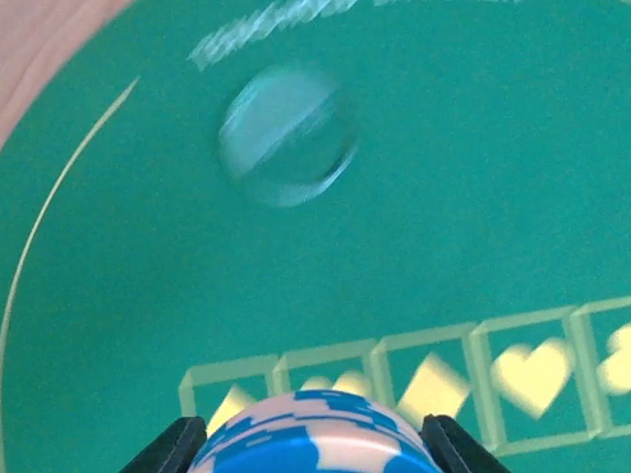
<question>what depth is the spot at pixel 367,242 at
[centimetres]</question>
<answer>23.3 cm</answer>
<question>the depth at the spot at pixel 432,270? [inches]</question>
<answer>9.0 in</answer>
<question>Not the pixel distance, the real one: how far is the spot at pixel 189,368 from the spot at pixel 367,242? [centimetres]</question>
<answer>10.2 cm</answer>
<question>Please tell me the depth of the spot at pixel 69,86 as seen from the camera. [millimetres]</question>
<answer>255 mm</answer>
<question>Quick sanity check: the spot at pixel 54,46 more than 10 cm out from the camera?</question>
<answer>yep</answer>
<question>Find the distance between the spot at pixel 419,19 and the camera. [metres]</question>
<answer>0.247 m</answer>
